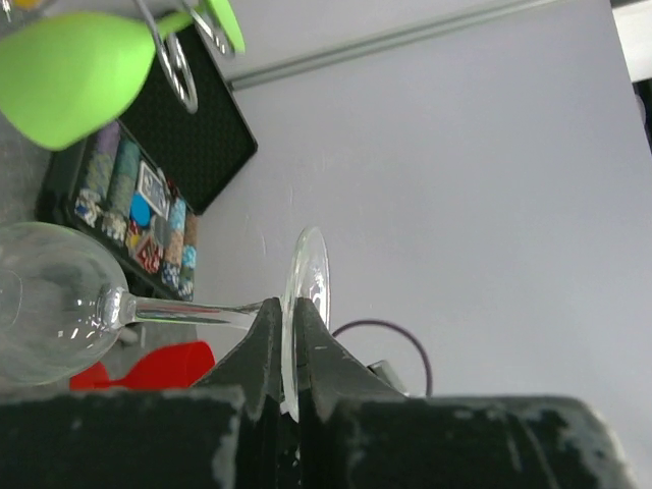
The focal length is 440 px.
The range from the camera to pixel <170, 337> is 31.3 in.
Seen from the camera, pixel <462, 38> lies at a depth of 35.6 in.
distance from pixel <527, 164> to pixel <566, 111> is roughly 4.9 in
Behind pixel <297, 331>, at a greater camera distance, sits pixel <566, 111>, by 29.7 in.
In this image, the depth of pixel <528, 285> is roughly 33.3 in.
